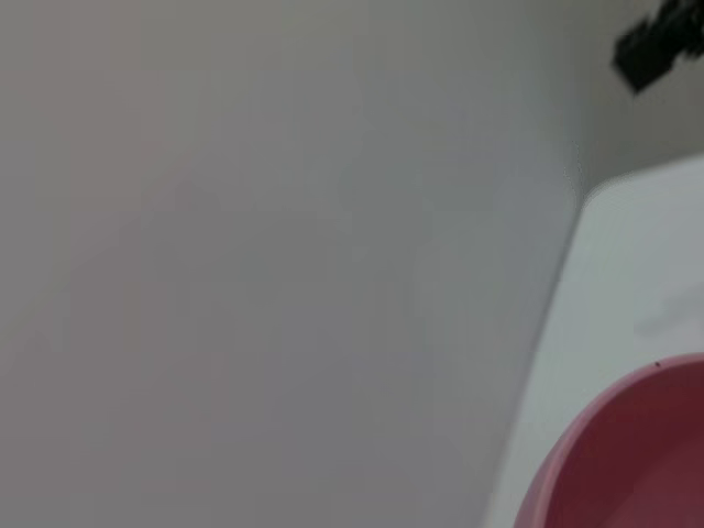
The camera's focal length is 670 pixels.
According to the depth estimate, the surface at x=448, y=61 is 0.560 m from the camera.
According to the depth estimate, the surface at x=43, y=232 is 0.316 m from the camera.
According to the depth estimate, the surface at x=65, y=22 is 0.330 m from the camera.
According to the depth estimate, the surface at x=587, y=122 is 0.731 m from the camera.
